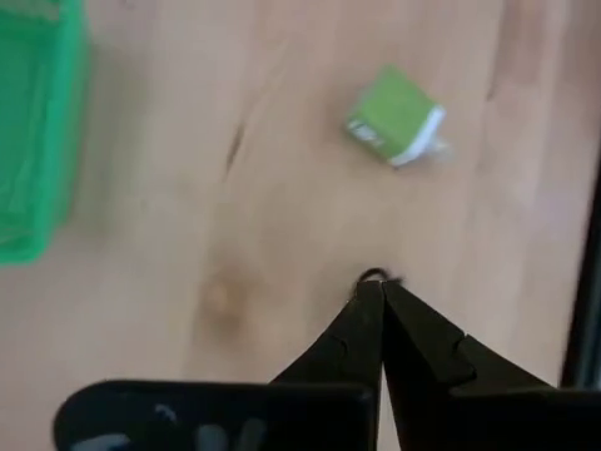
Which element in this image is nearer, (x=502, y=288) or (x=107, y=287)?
(x=107, y=287)

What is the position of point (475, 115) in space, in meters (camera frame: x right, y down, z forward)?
(0.106, -0.066, 0.238)

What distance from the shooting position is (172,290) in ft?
0.662

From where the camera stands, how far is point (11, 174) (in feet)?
0.624

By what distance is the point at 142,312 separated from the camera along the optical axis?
0.199 meters

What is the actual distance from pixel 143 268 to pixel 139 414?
17.3 cm

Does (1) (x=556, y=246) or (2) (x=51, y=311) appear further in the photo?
(1) (x=556, y=246)

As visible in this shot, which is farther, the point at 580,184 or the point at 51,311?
the point at 580,184

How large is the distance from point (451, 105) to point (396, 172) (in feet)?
0.179

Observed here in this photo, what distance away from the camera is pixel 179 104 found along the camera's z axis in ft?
0.668

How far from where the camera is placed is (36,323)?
0.190 meters

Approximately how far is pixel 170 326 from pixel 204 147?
0.293 ft

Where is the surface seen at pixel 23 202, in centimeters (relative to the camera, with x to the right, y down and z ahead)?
(-12.4, -1.0, 19.0)

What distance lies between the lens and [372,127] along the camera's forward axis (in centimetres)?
19.6

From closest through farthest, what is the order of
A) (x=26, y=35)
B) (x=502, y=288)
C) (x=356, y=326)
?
1. (x=356, y=326)
2. (x=26, y=35)
3. (x=502, y=288)

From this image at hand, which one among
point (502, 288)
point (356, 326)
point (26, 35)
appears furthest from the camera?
point (502, 288)

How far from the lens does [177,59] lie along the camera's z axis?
204 mm

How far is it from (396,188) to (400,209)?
1.2cm

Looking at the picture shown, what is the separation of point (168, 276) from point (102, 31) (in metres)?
0.119

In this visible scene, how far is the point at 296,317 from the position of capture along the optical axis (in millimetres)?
214

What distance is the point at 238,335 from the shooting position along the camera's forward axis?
0.682ft

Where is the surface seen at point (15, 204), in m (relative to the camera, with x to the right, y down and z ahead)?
(-0.127, -0.009, 0.189)

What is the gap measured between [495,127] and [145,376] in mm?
239
